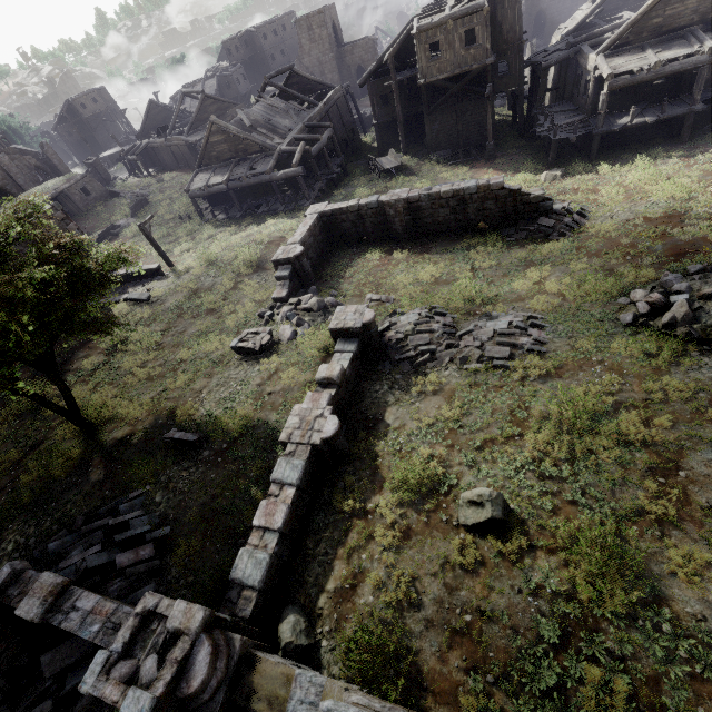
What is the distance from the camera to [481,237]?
18734 millimetres

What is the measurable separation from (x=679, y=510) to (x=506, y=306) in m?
8.80

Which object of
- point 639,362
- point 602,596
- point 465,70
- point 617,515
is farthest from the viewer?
point 465,70

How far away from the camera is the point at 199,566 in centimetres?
928

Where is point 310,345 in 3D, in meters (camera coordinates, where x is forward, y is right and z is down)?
(14.40, -1.82, -0.43)

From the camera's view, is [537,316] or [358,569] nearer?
[358,569]

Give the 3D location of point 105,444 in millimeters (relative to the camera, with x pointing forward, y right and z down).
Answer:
(13203, -9304, 3280)

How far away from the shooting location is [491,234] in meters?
19.0

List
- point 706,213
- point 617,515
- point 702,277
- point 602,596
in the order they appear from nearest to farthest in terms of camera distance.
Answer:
point 602,596 → point 617,515 → point 702,277 → point 706,213

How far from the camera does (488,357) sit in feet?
38.7

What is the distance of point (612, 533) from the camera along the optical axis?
6438 mm

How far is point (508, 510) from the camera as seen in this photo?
774 cm

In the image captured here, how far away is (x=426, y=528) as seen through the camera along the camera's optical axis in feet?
27.0

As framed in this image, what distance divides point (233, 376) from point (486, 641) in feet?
39.1

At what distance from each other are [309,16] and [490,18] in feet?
114

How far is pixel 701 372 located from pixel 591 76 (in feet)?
74.0

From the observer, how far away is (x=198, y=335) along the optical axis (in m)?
17.9

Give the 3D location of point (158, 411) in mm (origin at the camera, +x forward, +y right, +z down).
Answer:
(14000, -7766, 2166)

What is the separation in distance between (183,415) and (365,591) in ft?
30.7

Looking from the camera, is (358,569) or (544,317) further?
(544,317)

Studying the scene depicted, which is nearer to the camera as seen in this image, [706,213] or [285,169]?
[706,213]

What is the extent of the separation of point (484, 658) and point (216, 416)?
10.3 meters

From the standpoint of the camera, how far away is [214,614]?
19.5 feet
